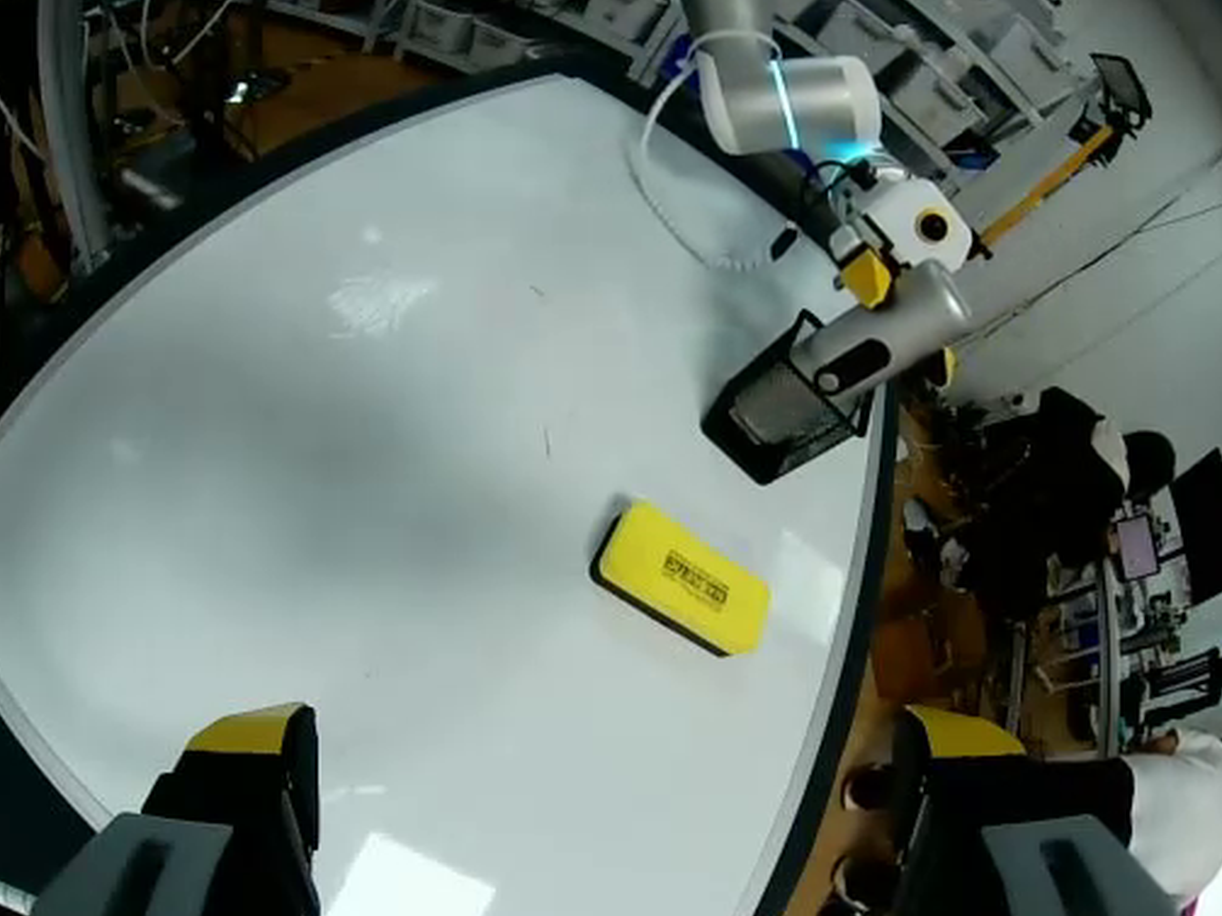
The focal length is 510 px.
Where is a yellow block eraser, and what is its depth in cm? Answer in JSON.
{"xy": [676, 579], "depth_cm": 28.7}
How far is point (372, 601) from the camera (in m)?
0.235
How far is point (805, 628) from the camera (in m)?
0.346
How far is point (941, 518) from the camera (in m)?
1.853
